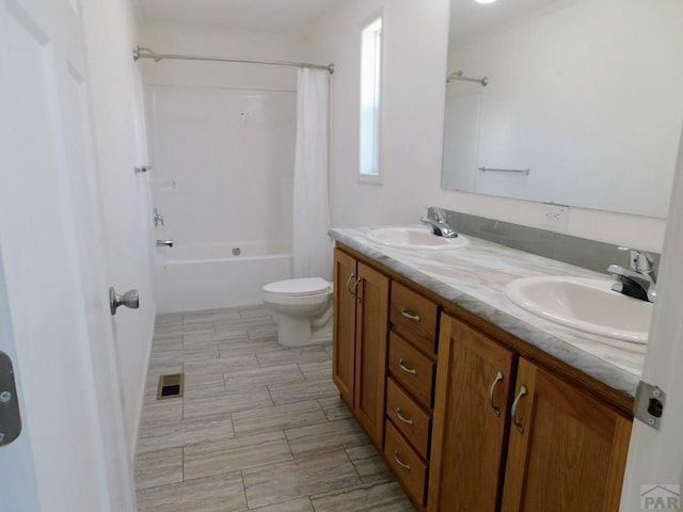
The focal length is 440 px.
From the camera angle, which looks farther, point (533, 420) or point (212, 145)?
point (212, 145)

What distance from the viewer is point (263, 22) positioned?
3.74 meters

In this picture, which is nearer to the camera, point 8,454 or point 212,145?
point 8,454

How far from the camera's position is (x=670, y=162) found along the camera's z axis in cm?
122

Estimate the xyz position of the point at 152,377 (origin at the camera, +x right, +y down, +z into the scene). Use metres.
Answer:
(-1.14, 0.73, 2.63)

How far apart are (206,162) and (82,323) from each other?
3.72 meters

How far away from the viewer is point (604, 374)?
0.77 m

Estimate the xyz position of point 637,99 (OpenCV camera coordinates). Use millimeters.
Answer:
(872, -460, 1286)

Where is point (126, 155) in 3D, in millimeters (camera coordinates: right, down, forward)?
(-1144, -536, 2324)

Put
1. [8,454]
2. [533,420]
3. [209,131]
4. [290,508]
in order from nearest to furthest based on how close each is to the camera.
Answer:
[8,454], [533,420], [290,508], [209,131]

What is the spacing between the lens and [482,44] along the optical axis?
1933 millimetres

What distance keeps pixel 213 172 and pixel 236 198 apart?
1.09ft

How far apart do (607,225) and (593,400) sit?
2.62 feet

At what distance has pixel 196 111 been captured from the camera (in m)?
4.14

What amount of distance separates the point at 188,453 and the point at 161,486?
21 centimetres

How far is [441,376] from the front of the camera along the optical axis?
132cm

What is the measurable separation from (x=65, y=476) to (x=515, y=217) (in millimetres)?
1680

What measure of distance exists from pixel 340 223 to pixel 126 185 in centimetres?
168

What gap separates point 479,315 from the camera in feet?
3.61

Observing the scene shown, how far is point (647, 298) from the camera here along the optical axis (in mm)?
1104

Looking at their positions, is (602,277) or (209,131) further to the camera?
(209,131)

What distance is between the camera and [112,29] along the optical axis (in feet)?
7.00

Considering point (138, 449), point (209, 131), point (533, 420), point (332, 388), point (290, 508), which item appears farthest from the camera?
point (209, 131)
